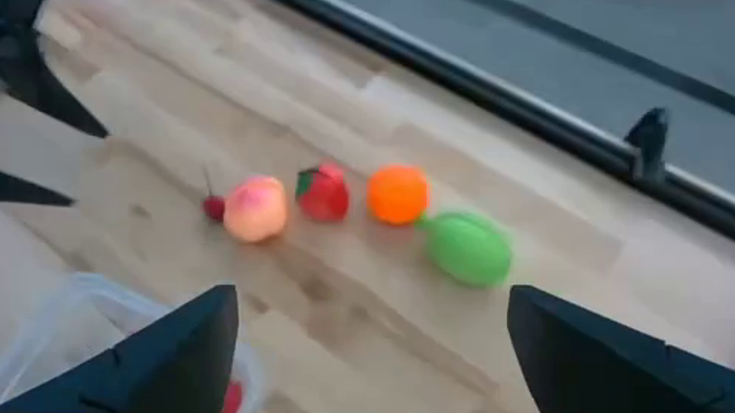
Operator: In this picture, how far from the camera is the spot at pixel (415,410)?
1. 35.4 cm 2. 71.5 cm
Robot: 1
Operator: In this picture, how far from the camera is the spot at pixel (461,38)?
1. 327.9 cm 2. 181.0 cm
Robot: 2
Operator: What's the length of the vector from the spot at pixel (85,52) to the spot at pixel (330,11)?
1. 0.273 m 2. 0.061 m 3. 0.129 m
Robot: 1
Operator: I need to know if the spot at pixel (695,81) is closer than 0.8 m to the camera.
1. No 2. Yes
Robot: 1
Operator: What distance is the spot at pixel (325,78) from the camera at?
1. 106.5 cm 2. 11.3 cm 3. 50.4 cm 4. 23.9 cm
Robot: 3
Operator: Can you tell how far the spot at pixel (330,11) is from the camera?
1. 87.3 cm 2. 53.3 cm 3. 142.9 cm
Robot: 2
